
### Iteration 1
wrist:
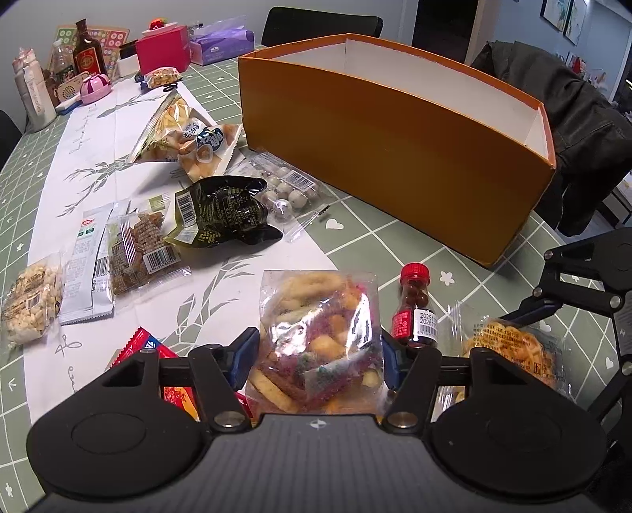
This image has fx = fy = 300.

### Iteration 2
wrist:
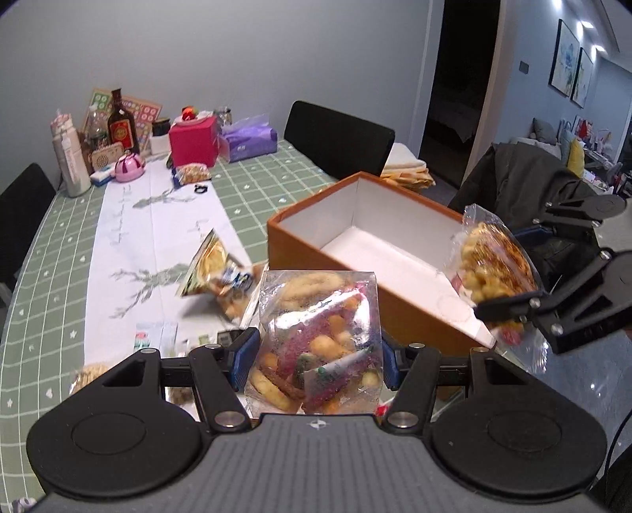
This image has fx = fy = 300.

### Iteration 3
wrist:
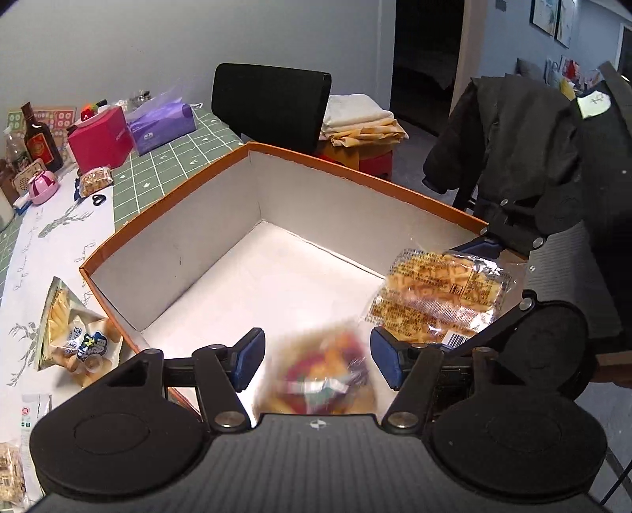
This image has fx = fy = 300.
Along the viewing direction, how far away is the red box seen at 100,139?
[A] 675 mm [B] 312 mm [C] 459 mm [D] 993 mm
C
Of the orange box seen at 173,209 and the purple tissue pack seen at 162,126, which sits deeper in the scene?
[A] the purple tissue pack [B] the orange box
A
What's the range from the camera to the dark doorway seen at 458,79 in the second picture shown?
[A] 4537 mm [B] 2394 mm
B
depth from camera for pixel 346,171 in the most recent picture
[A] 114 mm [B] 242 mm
B
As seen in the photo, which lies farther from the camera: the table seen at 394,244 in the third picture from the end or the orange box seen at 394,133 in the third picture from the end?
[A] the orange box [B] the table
B
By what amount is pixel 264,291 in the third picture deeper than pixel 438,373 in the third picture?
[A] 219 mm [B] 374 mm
A
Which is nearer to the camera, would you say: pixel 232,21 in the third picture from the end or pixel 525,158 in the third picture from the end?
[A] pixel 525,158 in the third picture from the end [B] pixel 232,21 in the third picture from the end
A
